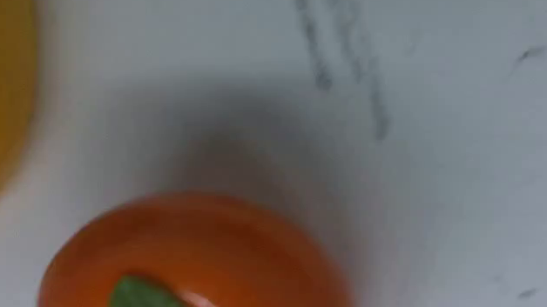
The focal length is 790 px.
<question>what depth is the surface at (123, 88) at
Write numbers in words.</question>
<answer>Twenty-six centimetres</answer>
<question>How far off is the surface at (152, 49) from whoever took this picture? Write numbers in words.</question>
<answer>Twenty-five centimetres</answer>
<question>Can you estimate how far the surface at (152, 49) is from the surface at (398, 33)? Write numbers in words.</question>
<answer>Eight centimetres</answer>
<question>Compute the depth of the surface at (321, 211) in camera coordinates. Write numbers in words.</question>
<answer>Twenty-four centimetres</answer>
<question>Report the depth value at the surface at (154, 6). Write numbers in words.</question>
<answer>Twenty-five centimetres</answer>
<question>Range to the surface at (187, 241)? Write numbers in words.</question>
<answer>Twenty centimetres</answer>
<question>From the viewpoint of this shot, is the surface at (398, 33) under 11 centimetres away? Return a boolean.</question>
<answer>False</answer>
